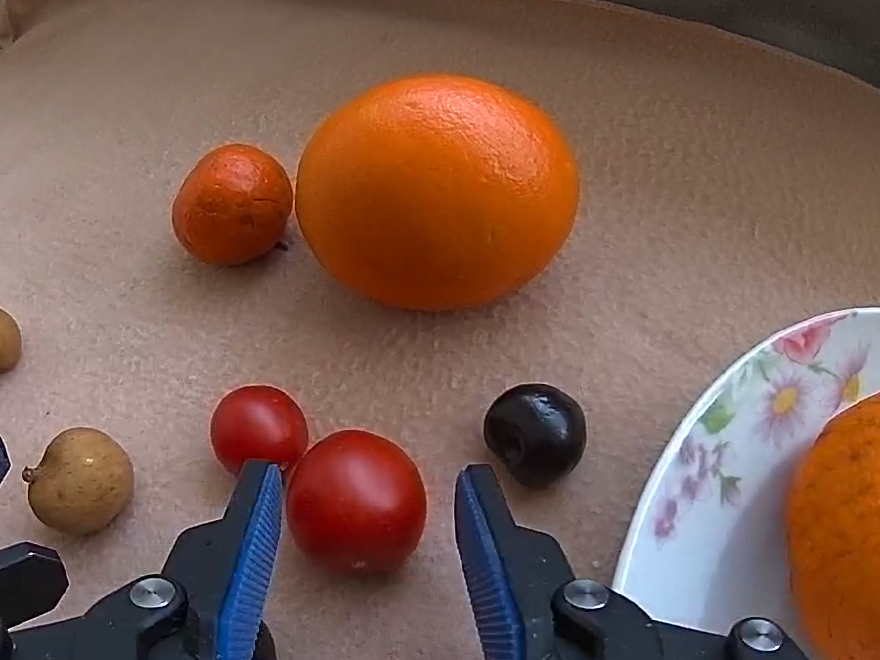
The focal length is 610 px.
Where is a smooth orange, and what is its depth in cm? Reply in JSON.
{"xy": [435, 193], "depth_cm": 13.8}
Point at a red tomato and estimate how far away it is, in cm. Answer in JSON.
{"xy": [354, 497], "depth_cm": 12.2}
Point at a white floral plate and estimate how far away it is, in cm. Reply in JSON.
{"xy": [712, 532], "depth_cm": 10.8}
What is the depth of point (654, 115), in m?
0.21
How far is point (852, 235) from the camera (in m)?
0.16
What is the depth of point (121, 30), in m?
0.32
